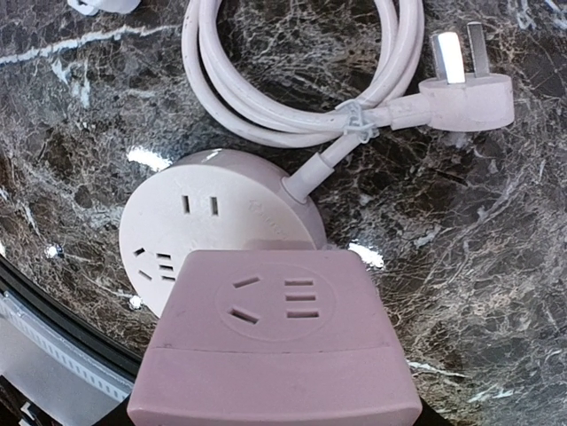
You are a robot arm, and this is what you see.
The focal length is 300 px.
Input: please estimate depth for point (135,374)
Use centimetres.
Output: 23.7 centimetres.
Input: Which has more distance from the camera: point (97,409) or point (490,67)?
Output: Point (97,409).
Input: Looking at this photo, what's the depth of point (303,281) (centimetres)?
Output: 8.4 centimetres.
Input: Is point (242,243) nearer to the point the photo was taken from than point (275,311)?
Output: Nope.
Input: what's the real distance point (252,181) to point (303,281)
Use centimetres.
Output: 4.5 centimetres.
